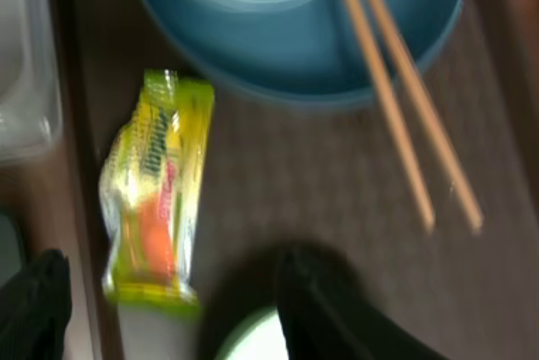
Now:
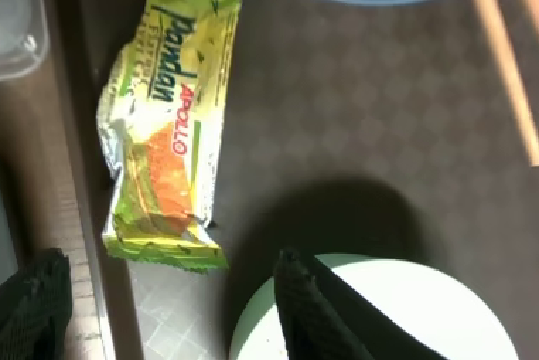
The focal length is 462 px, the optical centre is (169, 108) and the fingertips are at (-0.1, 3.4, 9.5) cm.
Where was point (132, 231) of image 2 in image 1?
[126, 282]
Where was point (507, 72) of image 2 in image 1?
[405, 155]
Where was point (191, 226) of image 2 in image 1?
[173, 279]
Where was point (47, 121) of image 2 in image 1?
[57, 193]
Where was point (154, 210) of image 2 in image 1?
[143, 265]
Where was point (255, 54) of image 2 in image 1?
[225, 140]
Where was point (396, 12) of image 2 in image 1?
[333, 109]
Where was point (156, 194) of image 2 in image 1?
[145, 252]
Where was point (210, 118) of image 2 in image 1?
[189, 190]
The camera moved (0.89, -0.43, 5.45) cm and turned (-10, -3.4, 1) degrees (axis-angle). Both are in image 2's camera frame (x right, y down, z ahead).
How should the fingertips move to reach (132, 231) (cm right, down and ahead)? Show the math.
Match in image 1: (126, 282)
Lens distortion: small
Without the rotation = (126, 282) rotated by (10, 3.4, -1) degrees = (157, 195)
Parallax in y = 195 − 231 = -36 px
Pixels from centre = 195 − 108 = 87 px
Depth = (focal length × move down − pixels from centre × move ahead) ÷ parallax = (462 × (-0.43) − 87 × 5.45) ÷ (-36) = (-198.66 − 474.15) ÷ (-36) = -672.81 ÷ (-36) = 18.7 cm
Right of the camera = (x − centre x) × depth ÷ focal length = (132 − 169) × 18.7 ÷ 462 = -1.5 cm
Down from the camera = (y − centre y) × depth ÷ focal length = (231 − 108) × 18.7 ÷ 462 = 5.0 cm
Offset = (right, down, depth) − fingertips = (-1.5, 5.0, 18.7) − (-0.1, 3.4, 9.5) = (-1.4, 1.6, 9.2) cm
Would closing now pinch that exact spot? no
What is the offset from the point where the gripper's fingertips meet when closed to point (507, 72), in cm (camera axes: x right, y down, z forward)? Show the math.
Match in image 1: (405, 155)
Lens distortion: small
Without the rotation = (405, 155) rotated by (10, 3.4, -1) degrees = (440, 70)
Parallax in x = 440 − 507 = -67 px
Pixels from centre = 440 − 169 = 271 px
Depth = (focal length × move right − pixels from centre × move ahead) ÷ parallax = (462 × 0.89 − 271 × 5.45) ÷ (-67) = (411.18 − 1476.95) ÷ (-67) = -1065.77 ÷ (-67) = 15.9 cm
Right of the camera ≈ 11.8 cm
Down from the camera ≈ -1.3 cm
Offset = (right, down, depth) − fingertips = (11.8, -1.3, 15.9) − (-0.1, 3.4, 9.5) = (11.9, -4.7, 6.4) cm
Would closing now pinch that exact spot? no
